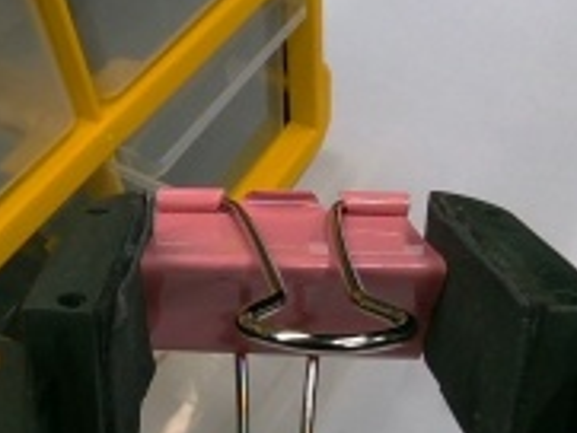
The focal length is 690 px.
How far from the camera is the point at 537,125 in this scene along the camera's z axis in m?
0.38

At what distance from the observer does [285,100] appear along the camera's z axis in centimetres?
33.4

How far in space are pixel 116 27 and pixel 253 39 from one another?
71mm

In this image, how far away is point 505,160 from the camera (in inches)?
14.12

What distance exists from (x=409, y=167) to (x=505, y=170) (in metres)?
0.05

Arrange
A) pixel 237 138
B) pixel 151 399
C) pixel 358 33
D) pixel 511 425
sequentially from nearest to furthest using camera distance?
pixel 511 425
pixel 151 399
pixel 237 138
pixel 358 33

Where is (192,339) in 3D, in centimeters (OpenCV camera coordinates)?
(-1.3, 1.7, 9.2)

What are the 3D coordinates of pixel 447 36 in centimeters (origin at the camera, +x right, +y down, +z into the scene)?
(9.5, -10.8, 43.1)

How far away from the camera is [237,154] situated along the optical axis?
307 millimetres

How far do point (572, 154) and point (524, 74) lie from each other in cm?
6.7

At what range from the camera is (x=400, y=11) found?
0.45 meters

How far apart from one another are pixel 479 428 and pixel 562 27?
403 millimetres

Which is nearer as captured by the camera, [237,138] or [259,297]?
[259,297]

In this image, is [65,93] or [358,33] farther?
[358,33]

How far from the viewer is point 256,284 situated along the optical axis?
8.8cm

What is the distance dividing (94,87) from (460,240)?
149mm

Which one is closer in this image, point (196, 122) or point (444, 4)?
point (196, 122)

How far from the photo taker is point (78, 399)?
0.07 m

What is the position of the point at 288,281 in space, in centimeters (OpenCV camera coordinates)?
(0.0, 0.8, 8.9)

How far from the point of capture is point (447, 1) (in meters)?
0.46

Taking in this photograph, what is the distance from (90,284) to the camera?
0.241 ft

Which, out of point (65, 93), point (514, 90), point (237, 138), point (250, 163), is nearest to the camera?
point (65, 93)

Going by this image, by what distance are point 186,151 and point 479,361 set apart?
7.79 inches
